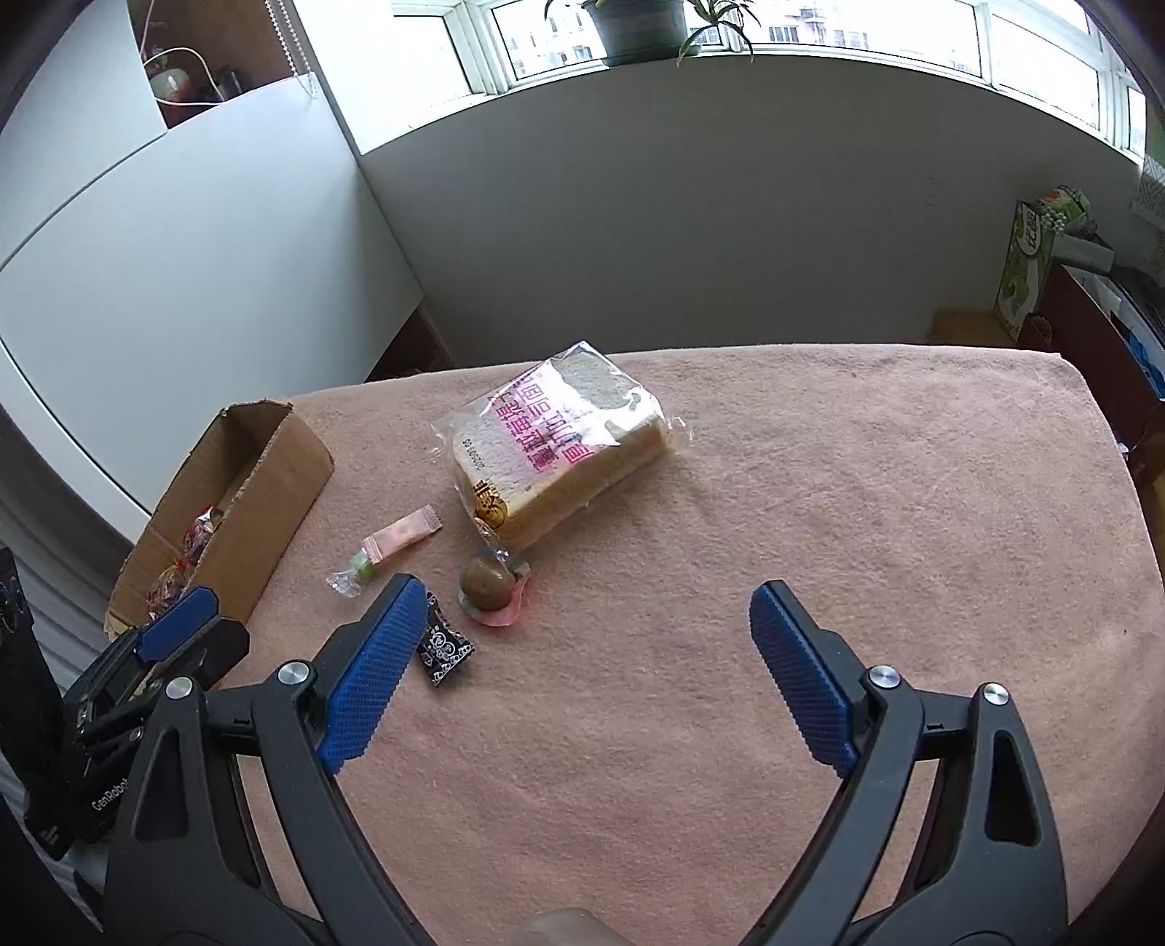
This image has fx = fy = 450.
depth check: moving the cardboard box at column 232, row 474 to the bread slice at column 568, row 428, does it go closer to the camera or farther from it?
Closer.
Which direction, right or left, would a robot push the bread slice at column 568, row 428 to get it to the cardboard box at column 232, row 474?
Left.
From this view, does the bread slice at column 568, row 428 appear wider than 80 millimetres? (yes/no)
Yes.
